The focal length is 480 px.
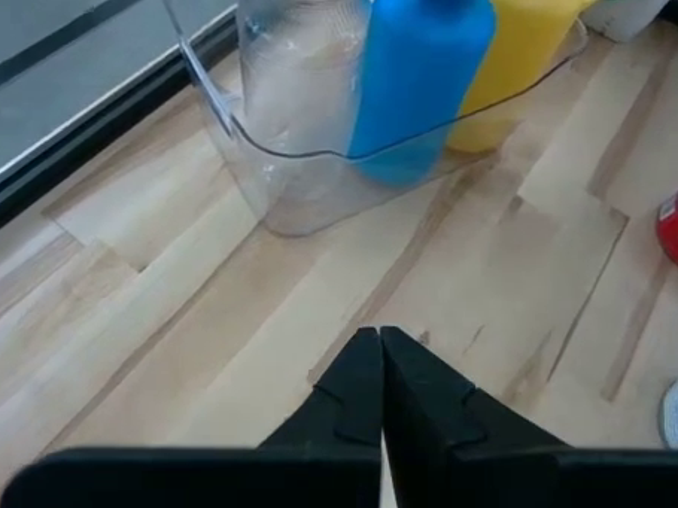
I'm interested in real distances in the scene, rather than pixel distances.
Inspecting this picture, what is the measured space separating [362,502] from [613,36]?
23.15 inches

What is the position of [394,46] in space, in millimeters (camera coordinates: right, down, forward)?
(31, -117, 273)

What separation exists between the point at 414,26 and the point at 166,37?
1542 mm

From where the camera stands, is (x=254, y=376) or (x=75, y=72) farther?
(x=75, y=72)

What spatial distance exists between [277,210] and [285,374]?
11.9 cm

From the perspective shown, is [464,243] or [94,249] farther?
[464,243]

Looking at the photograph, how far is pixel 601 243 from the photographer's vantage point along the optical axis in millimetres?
379

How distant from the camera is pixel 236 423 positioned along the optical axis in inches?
11.31

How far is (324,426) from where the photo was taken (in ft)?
0.206

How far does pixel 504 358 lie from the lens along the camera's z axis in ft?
1.070

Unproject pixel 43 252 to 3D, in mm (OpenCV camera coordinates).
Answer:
(-198, -1, 321)

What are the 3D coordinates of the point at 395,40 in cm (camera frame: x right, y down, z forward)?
(3.2, -11.9, 27.1)

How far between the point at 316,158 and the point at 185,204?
13.8cm

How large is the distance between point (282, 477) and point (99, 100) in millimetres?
398

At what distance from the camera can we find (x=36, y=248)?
321 millimetres

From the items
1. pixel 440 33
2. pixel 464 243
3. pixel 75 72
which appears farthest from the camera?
pixel 75 72

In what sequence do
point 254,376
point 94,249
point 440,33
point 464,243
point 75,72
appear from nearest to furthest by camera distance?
point 440,33
point 254,376
point 94,249
point 464,243
point 75,72

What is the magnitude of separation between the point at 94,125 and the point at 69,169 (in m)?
0.037

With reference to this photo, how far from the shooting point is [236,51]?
16.87 inches

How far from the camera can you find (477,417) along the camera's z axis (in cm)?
6.5

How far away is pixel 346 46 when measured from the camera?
0.810ft

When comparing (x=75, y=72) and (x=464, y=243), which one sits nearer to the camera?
(x=464, y=243)

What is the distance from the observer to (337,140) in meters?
0.318
